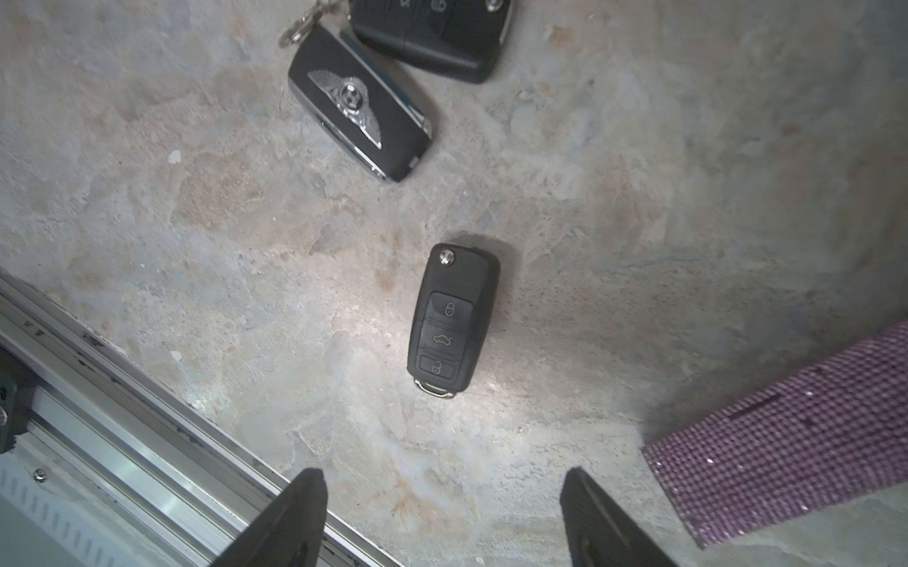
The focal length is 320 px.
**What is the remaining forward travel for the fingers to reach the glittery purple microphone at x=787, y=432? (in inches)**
0.7

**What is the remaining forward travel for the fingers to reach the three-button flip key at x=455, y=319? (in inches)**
2.4

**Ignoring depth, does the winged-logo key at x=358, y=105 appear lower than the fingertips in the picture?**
no

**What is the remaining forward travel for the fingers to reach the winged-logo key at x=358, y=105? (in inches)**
3.8

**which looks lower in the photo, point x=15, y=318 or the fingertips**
the fingertips

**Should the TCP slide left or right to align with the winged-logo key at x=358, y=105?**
left

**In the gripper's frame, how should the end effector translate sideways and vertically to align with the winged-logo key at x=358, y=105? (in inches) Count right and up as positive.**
(-1.5, +3.8)

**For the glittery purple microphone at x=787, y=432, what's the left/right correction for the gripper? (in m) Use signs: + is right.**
+0.120

